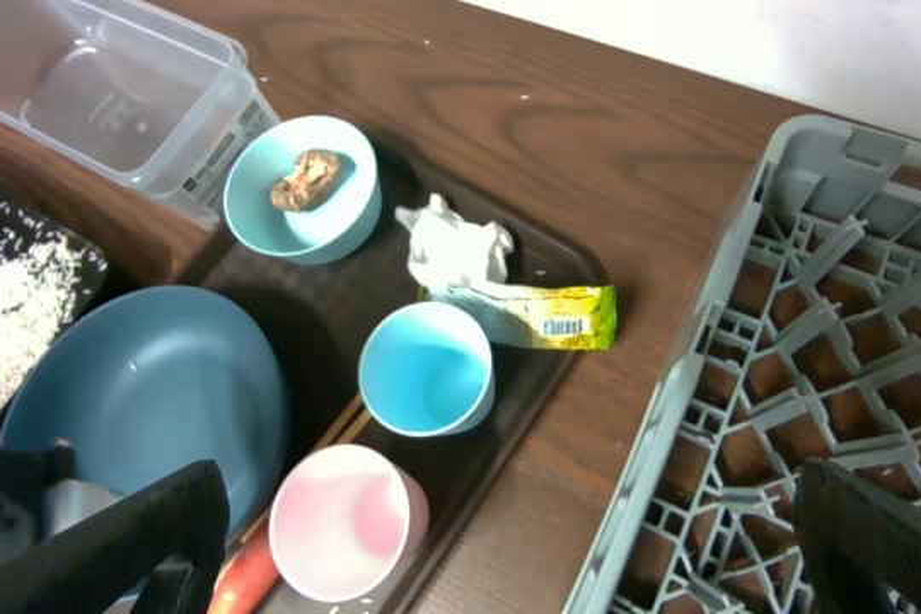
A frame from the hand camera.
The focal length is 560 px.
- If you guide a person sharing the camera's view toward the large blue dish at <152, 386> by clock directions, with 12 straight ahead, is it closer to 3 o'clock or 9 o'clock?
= 9 o'clock
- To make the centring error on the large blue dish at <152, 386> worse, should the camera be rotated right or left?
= right
